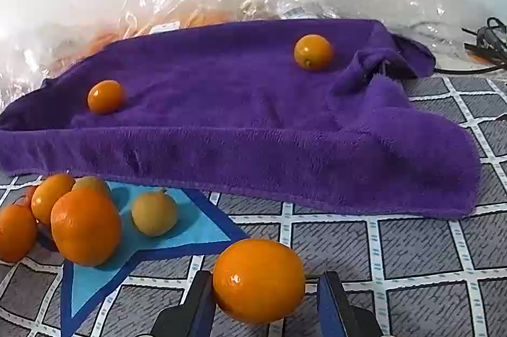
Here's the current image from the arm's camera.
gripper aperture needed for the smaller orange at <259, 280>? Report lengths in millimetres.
It's about 32 millimetres across.

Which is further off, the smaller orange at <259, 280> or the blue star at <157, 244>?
Farther: the blue star

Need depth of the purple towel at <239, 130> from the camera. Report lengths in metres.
About 0.166 metres.

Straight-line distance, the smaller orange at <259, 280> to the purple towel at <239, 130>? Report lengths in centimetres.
roughly 8.6 centimetres

